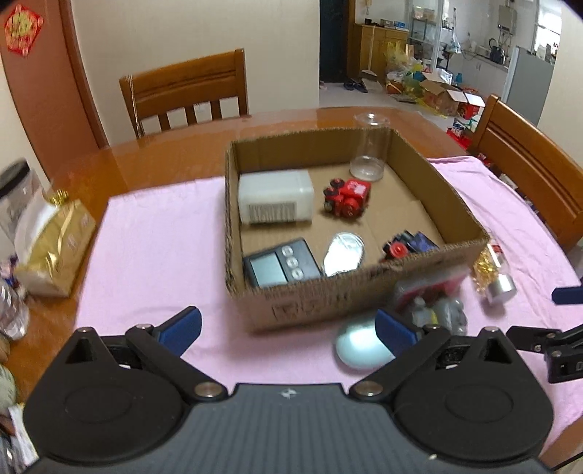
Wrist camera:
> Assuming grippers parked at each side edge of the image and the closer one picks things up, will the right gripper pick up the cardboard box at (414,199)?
Yes
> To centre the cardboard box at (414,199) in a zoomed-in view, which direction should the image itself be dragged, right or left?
Left
